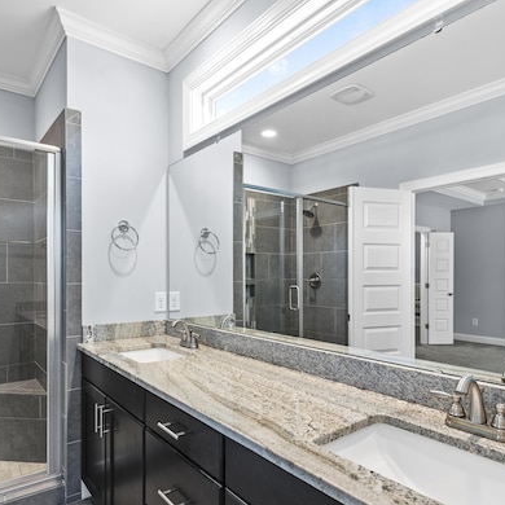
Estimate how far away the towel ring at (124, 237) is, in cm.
238.1
